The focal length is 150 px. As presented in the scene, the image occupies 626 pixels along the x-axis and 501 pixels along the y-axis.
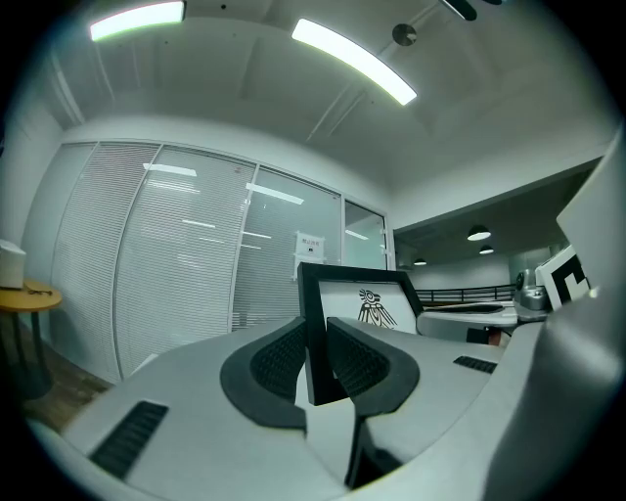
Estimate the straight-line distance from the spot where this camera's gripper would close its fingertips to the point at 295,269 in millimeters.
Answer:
1367

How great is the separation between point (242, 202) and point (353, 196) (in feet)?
5.02

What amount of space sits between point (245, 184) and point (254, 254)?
0.72 m

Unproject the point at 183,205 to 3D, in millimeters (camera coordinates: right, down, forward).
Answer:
(-1168, -369, 1028)

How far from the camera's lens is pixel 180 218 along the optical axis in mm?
1003

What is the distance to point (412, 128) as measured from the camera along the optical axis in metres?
1.86

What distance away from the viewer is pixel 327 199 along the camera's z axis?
1828 mm

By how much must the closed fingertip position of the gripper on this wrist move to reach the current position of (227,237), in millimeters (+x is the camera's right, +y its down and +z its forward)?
(-781, -144, 1079)

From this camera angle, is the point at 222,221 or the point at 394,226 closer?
the point at 222,221

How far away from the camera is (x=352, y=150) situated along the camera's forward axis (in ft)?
7.59

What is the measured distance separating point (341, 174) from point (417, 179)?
1.34m

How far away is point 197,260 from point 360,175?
2.51 metres

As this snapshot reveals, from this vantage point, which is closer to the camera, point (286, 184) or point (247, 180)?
point (247, 180)

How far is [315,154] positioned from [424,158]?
188.4 cm

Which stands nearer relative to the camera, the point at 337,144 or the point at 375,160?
the point at 337,144

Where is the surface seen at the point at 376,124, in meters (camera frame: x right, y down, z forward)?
(1.022, -2.065, 1.953)

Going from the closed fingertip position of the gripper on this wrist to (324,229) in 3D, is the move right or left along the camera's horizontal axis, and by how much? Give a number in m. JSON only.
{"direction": "right", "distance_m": 0.098}

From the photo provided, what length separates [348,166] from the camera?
2.17 meters

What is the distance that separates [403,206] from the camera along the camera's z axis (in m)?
2.31

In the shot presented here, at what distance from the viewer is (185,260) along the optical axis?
0.98 meters

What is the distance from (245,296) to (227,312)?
212mm

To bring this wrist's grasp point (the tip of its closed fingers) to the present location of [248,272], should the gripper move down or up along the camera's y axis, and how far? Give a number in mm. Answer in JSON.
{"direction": "down", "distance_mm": 168}

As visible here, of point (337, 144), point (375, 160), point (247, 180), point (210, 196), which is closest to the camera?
point (210, 196)

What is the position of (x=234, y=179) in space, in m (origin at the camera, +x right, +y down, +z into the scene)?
(-0.810, -0.682, 1.296)

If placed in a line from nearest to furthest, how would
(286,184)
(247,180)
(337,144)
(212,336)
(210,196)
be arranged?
(212,336) → (210,196) → (247,180) → (286,184) → (337,144)

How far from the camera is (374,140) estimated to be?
2250mm

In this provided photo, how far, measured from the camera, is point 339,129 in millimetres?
2086
